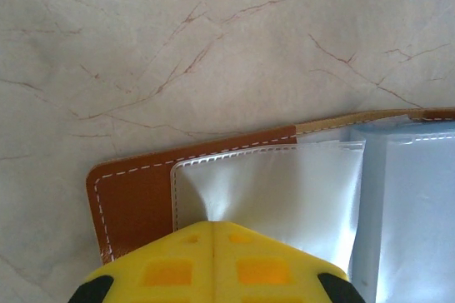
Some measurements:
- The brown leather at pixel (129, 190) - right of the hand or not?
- No.
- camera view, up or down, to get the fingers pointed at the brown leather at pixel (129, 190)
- Up, toward the brown leather at pixel (129, 190).
